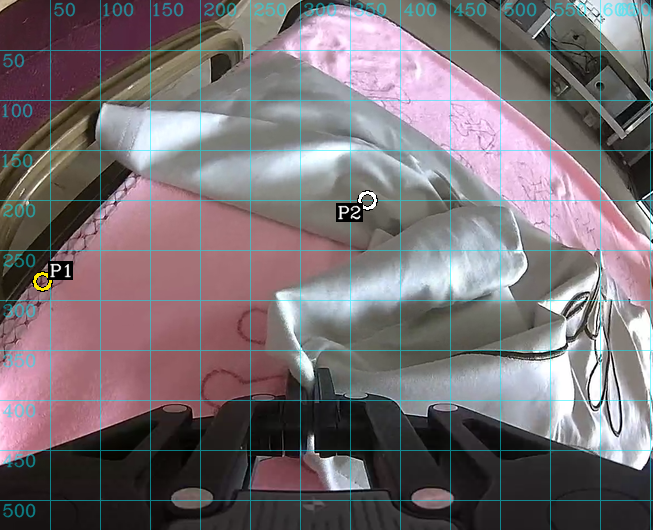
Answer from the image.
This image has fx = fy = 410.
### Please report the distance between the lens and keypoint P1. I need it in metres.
0.156

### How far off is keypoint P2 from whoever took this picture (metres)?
0.246

